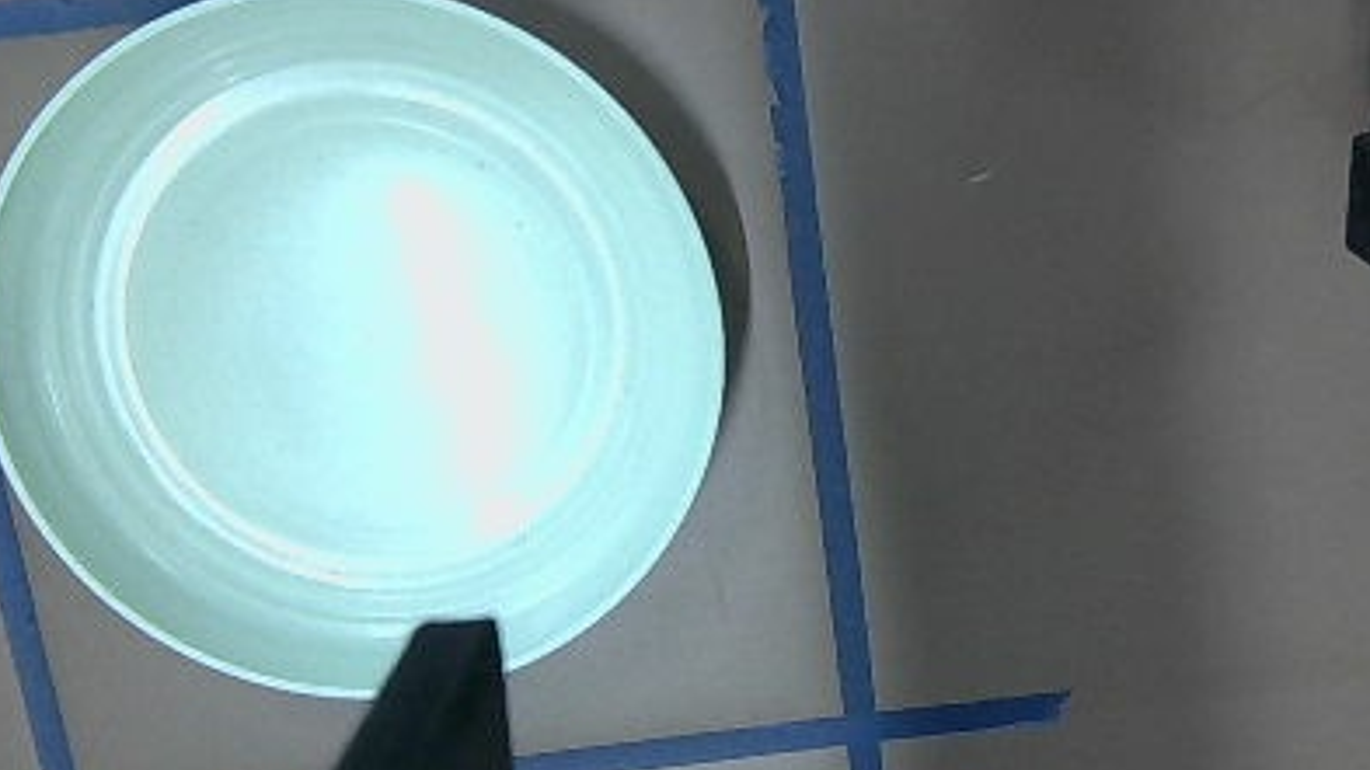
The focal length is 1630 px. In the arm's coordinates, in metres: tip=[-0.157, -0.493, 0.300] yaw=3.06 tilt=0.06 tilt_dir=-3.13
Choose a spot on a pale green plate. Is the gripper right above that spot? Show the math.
Pale green plate: pixel (346, 322)
Spot straight below the gripper: (881, 186)
Error right in the image ≈ -0.149 m
Error up in the image ≈ -0.033 m
Image right, in the arm's axes = (cos(yaw), sin(yaw)) = (cos(3.06), sin(3.06)) = (-0.997, 0.082)
Image up, in the arm's axes = (-sin(yaw), cos(yaw)) = (-0.082, -0.997)
Move = error right × image right + error up × image up = -0.149 × (-0.997, 0.082) + (-0.033) × (-0.082, -0.997) = (0.151, 0.021) m
Goal = tip + move = (-0.157, -0.493) + (0.151, 0.021) = (-0.006, -0.472) m
Length of the move = √(0.151² + 0.021²) = 0.152 m
Lined up (within 0.02 m)? 0.152 ≥ 0.02, so no
